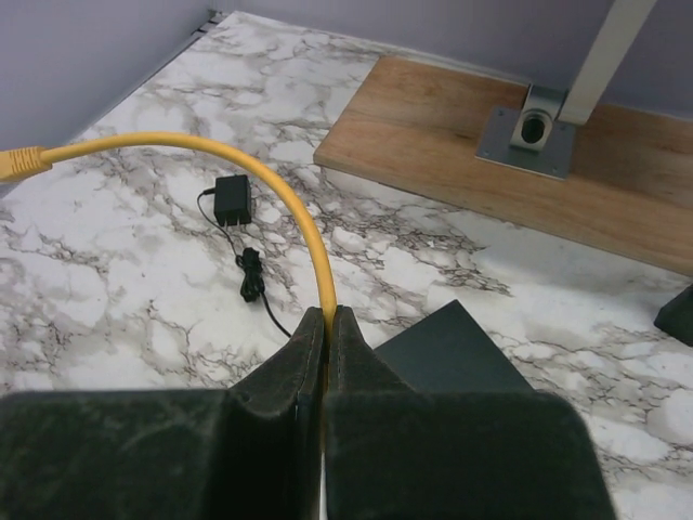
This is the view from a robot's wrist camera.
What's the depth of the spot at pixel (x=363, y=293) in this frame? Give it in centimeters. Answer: about 40.1 centimeters
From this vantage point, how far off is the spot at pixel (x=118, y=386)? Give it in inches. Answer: about 14.2 inches
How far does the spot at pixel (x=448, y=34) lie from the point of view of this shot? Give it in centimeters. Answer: about 58.5 centimeters
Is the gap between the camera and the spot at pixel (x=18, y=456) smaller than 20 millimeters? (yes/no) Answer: no
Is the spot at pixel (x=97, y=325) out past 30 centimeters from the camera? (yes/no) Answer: yes
